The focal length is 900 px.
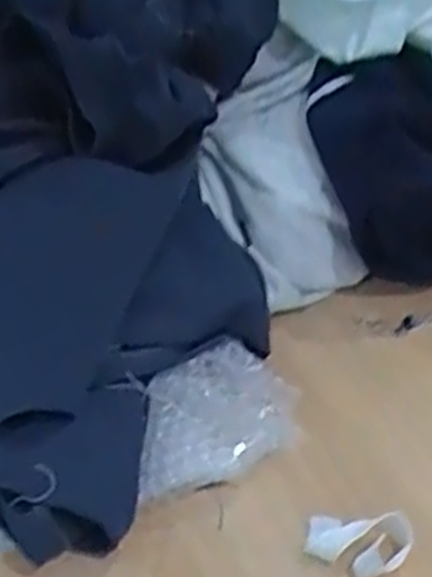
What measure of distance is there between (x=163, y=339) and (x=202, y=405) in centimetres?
5.3

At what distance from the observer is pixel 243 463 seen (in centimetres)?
55.9

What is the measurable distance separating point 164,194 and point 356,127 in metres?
0.16

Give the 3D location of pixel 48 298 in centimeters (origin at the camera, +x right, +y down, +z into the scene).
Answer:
(-11.1, 0.8, 61.4)

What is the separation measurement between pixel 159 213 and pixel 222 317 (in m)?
0.08

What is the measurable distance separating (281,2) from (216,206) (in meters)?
0.20

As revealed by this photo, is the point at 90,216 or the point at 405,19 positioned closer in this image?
the point at 90,216

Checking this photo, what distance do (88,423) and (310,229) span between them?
25.6cm

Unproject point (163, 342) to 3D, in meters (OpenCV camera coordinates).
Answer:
(-0.035, 0.036, 0.596)

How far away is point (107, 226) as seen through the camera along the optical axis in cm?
62.0

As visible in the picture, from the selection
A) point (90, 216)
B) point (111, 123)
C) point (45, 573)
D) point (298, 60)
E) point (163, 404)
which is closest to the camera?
point (45, 573)

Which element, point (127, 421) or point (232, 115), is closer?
point (127, 421)

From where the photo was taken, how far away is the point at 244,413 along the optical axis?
568 millimetres

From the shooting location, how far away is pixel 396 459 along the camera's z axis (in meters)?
0.56

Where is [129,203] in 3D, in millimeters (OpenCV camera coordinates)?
(-59, -57, 636)

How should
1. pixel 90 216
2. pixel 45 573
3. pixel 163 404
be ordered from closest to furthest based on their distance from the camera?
pixel 45 573, pixel 163 404, pixel 90 216

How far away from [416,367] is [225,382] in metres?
0.15

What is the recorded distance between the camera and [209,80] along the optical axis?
764 millimetres

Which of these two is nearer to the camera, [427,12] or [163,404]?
[163,404]

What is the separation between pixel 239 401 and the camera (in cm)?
57.1

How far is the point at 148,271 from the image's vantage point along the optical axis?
2.037 ft

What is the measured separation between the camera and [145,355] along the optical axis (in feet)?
1.91

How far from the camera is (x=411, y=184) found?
2.248ft
